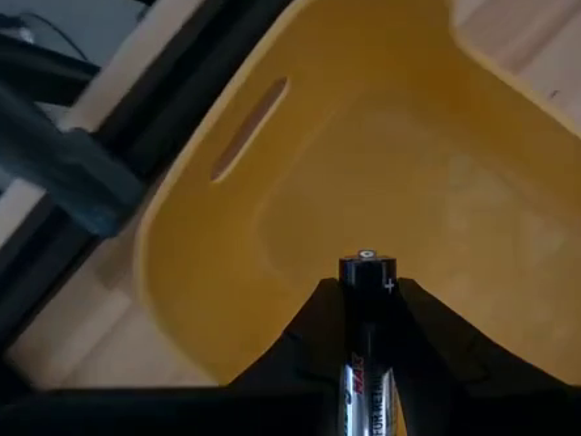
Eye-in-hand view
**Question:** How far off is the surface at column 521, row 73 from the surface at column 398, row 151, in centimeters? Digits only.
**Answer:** 4.7

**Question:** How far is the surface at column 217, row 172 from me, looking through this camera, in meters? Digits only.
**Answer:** 0.112

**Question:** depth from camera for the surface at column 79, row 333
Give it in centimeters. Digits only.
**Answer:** 17.3

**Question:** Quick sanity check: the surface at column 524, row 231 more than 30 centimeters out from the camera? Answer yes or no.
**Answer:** no

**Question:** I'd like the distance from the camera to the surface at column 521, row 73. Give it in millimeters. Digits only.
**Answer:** 132

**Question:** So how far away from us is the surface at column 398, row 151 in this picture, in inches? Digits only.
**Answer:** 5.5

